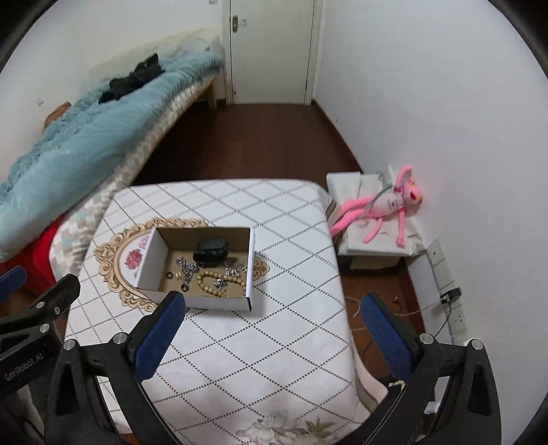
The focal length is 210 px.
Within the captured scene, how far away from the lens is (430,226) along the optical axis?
0.63 meters

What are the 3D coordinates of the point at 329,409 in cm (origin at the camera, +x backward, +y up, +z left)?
(-22.7, -26.8, -8.7)

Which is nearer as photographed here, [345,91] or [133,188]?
[133,188]

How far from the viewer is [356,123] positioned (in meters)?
1.15

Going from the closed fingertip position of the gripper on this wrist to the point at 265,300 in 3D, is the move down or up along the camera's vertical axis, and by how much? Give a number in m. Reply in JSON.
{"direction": "down", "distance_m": 0.076}

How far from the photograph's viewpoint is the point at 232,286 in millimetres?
350

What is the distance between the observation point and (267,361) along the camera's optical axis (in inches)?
10.94

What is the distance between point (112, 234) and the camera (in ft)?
1.32

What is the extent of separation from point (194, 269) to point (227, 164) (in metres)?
1.06

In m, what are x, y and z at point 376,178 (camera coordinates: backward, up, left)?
(-0.888, 0.254, -0.490)

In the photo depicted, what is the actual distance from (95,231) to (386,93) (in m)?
1.29

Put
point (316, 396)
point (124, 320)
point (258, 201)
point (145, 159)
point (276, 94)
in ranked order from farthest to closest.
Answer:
point (276, 94) > point (145, 159) > point (258, 201) > point (124, 320) > point (316, 396)

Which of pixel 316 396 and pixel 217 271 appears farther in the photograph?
pixel 217 271

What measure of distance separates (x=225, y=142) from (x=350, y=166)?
0.91 metres

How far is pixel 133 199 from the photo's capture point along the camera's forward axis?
0.47 metres

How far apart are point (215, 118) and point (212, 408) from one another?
205.5cm

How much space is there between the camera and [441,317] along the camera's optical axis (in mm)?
531

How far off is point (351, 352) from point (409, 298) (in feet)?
2.09

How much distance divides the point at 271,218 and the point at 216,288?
18.5cm

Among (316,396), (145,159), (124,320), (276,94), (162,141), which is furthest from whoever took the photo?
(276,94)

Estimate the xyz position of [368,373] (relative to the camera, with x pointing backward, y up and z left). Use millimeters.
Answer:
(-302, -267, -180)

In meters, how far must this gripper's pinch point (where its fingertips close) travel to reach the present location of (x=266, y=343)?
0.21

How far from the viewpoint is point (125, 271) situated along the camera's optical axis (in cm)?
35.0

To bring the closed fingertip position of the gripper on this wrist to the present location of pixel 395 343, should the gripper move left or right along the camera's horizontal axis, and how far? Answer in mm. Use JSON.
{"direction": "right", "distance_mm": 50}

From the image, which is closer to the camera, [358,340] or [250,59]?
[358,340]

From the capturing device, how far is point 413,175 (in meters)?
0.70

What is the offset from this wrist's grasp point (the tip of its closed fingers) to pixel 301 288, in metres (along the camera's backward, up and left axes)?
(-0.224, -0.060, -0.049)
